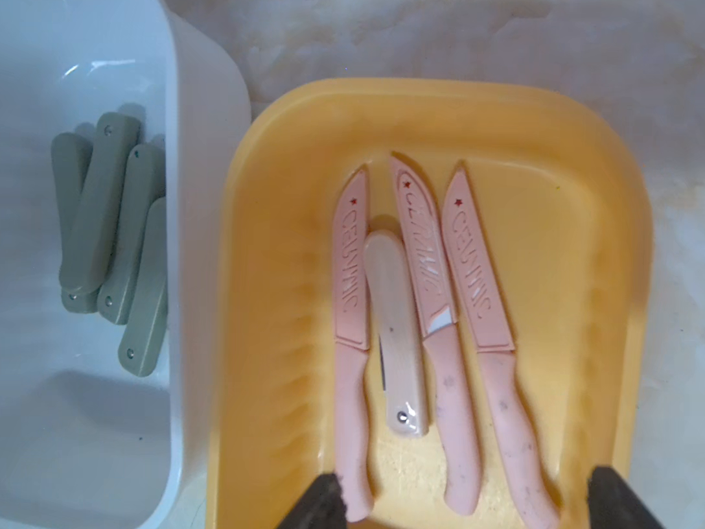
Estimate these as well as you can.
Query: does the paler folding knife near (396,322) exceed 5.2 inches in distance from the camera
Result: yes
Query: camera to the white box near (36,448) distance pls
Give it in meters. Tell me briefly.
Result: The distance from the camera to the white box near (36,448) is 0.296 meters.
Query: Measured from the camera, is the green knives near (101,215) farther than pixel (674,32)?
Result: yes
